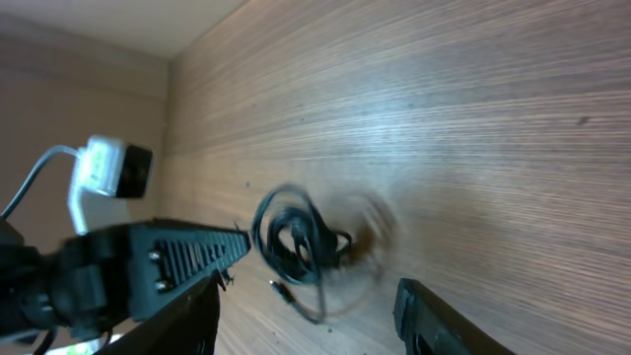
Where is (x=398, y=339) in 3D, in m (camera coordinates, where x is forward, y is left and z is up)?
(0.301, -0.082, -0.154)

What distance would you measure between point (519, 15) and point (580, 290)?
0.645 feet

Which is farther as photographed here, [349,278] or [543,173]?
[349,278]

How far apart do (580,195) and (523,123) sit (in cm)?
6.1

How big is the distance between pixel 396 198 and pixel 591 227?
0.146 meters

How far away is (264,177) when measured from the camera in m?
0.495

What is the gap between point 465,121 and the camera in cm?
26.3

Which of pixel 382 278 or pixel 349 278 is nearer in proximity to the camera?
pixel 382 278

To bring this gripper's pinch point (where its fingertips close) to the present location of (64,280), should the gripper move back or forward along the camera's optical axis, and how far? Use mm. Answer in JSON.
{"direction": "forward", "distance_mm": 107}

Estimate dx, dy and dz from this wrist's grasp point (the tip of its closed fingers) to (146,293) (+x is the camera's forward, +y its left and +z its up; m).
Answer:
(0.114, 0.109, -0.042)

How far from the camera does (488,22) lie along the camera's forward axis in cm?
25.2

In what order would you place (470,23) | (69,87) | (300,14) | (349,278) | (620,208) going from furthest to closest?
1. (69,87)
2. (300,14)
3. (349,278)
4. (470,23)
5. (620,208)

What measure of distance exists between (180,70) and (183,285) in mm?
759

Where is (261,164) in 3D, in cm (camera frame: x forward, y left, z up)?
(50.2, 7.9, 2.0)

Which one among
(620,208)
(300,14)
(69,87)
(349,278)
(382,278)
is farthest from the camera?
(69,87)

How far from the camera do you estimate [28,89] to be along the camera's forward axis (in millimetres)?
725

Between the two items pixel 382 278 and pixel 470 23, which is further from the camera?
pixel 382 278

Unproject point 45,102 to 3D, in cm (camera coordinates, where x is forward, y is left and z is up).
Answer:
(74.5, 62.7, 17.6)

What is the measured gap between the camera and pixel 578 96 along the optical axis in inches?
8.14

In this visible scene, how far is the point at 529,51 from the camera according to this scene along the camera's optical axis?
9.01 inches

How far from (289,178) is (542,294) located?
1.005ft

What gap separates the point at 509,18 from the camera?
0.240m

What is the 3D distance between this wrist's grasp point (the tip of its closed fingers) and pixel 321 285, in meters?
0.307

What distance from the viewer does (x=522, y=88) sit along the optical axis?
0.760 feet

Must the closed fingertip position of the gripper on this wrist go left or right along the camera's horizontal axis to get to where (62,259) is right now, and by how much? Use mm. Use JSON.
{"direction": "left", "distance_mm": 159}

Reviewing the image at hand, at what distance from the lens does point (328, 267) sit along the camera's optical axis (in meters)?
0.368

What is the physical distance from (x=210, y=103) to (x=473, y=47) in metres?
0.542
